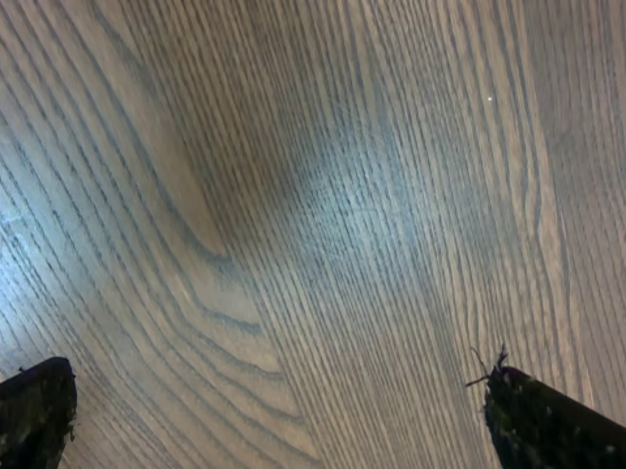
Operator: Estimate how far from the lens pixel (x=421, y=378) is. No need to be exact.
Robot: It's roughly 24 cm from the lens.
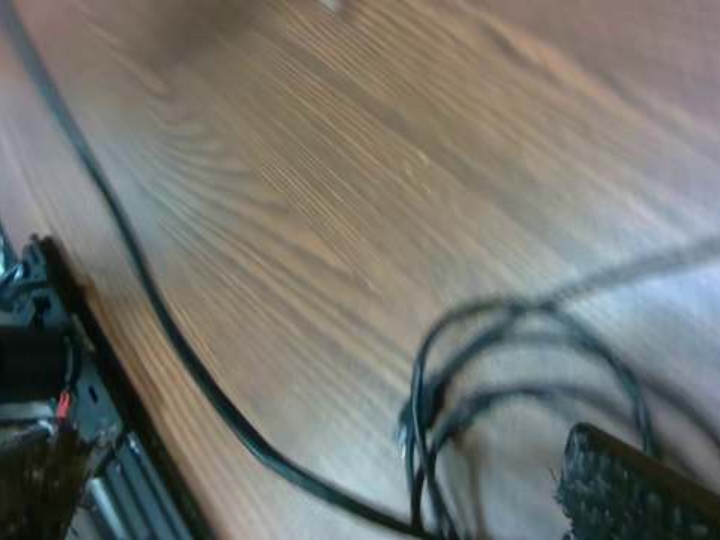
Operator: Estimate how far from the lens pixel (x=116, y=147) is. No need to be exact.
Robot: It's roughly 45 cm from the lens.
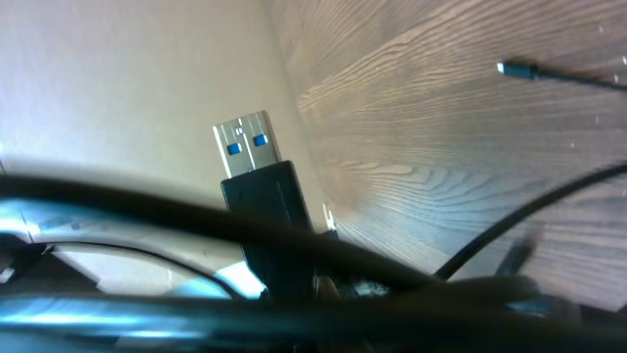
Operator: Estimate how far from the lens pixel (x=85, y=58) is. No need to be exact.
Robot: It's roughly 72 cm from the lens.
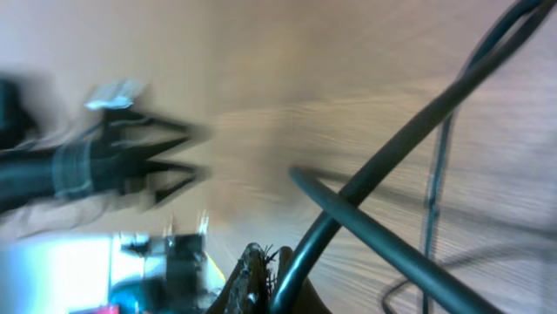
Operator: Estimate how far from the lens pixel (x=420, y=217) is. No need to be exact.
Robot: It's roughly 29 cm from the lens.
